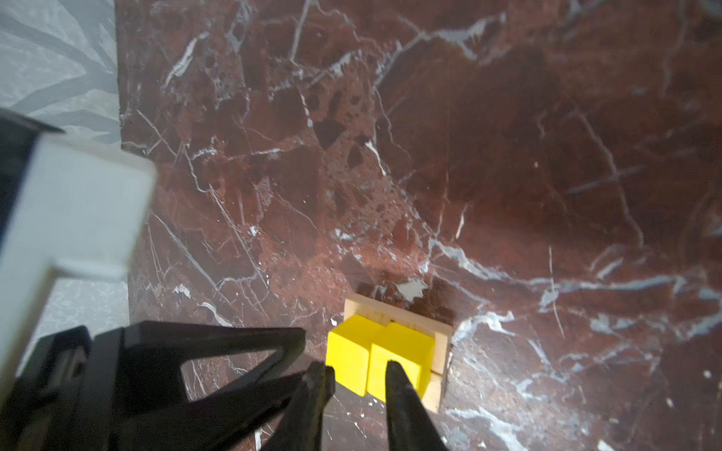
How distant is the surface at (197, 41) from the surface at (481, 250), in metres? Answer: roughly 0.364 metres
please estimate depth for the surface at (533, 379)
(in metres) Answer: roughly 0.143 metres
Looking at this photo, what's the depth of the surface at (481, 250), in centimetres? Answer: roughly 15.2 centimetres
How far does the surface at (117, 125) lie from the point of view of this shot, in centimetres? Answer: roughly 50.2 centimetres
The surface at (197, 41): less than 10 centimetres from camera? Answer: no
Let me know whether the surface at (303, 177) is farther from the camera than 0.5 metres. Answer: no
